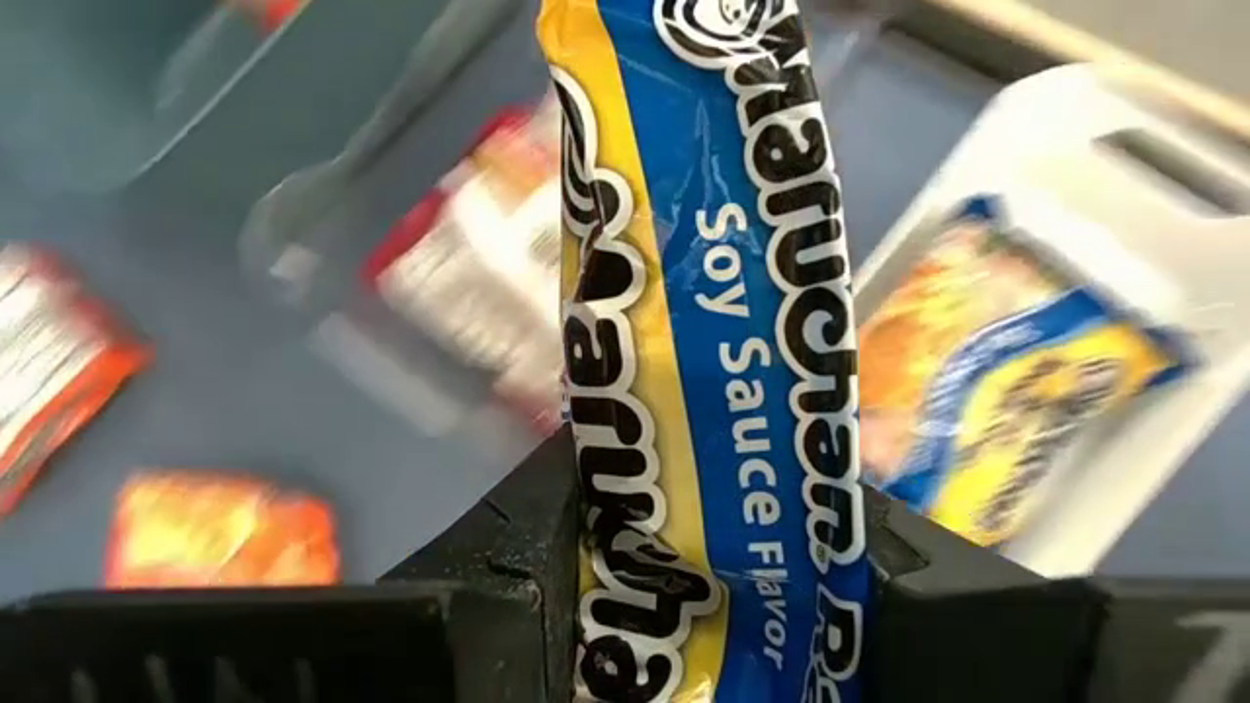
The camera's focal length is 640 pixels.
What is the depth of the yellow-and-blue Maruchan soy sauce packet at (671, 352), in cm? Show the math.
Physical size: about 3.2 cm
Edge pixels: (564, 359), (855, 342)
Size in the image = sqrt((855 - 564)^2 + (359 - 342)^2) = 291 px
Depth = focal length * physical size / size in the image = 640 * 3.2 / 291 = 7.0 cm
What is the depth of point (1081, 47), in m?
0.30
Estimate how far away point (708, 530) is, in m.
0.07
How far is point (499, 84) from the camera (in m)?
0.37
